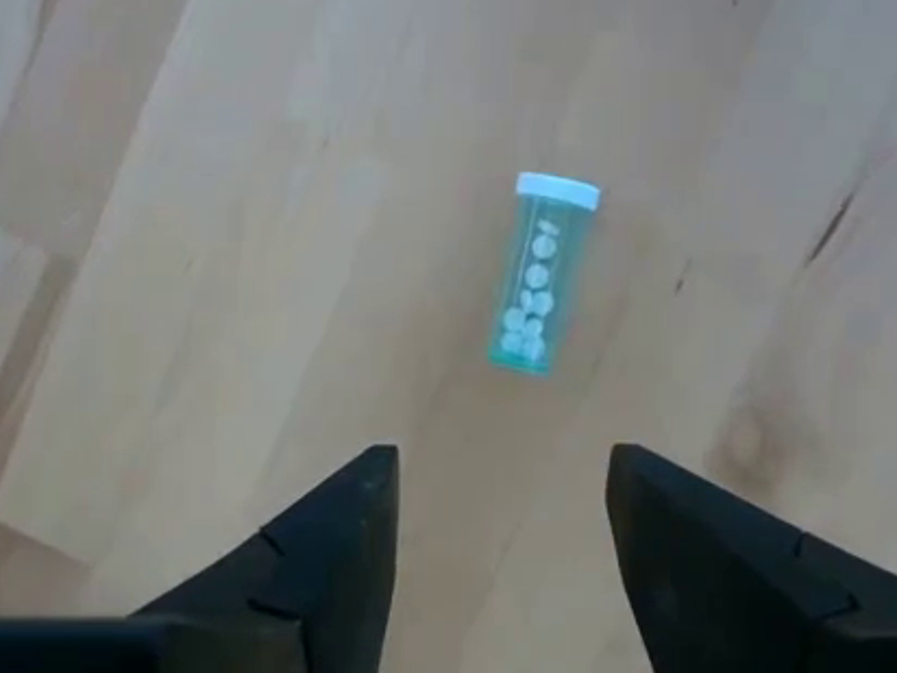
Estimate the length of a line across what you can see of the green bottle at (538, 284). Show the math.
Physical span ≈ 6.6 cm
Edge pixels: (521, 370), (560, 176)
Span in pixels = √((560 − 521)² + (370 − 176)²) = 198 px
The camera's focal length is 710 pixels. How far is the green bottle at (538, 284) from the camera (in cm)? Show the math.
Distance from the camera = focal length × physical span ÷ span in pixels = 710 × 6.6 ÷ 198 = 23.7 cm
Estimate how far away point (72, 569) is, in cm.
27.1
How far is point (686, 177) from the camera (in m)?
0.24
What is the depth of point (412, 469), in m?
0.26
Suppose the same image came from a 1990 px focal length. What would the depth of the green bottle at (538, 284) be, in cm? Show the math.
Distance from the camera = focal length × physical span ÷ span in pixels = 1990 × 6.6 ÷ 198 = 66.3 cm
